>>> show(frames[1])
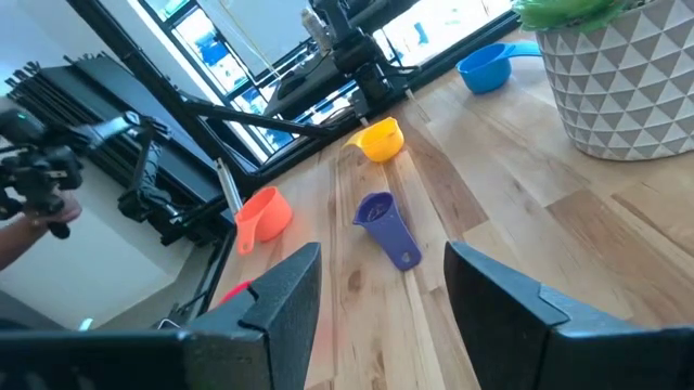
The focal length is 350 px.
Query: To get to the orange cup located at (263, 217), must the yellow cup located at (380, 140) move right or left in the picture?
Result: Left.
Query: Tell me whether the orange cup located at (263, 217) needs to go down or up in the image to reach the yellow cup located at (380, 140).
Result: Up.
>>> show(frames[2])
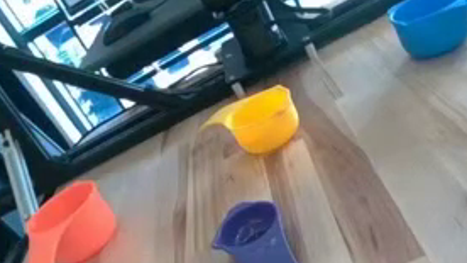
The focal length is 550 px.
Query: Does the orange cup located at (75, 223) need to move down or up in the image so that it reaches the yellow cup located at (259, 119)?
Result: Up.
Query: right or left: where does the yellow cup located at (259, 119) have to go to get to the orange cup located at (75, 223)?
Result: Left.
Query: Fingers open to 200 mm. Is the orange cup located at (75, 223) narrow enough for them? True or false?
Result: True.
